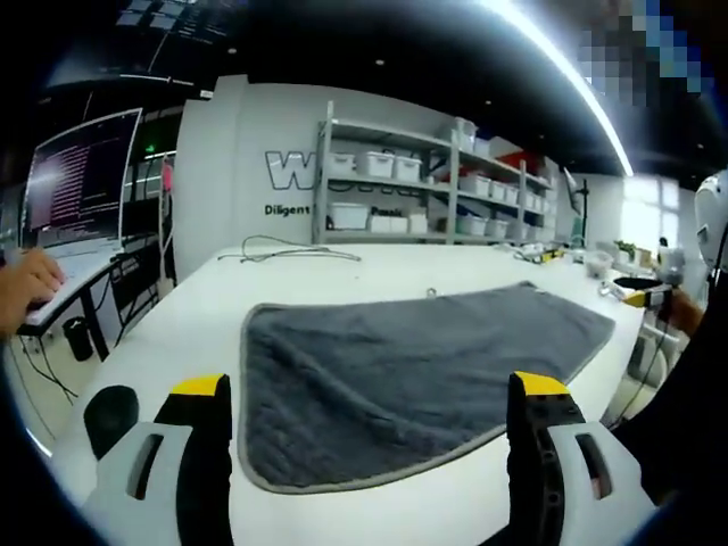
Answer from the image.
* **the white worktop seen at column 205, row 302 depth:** 40.6 cm
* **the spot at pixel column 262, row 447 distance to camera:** 14.1 cm
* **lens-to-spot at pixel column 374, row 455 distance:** 14.8 cm
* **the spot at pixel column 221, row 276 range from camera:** 57.7 cm
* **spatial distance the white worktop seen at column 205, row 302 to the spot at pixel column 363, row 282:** 37.4 cm
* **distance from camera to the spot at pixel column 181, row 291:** 44.3 cm
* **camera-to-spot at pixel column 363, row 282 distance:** 60.1 cm
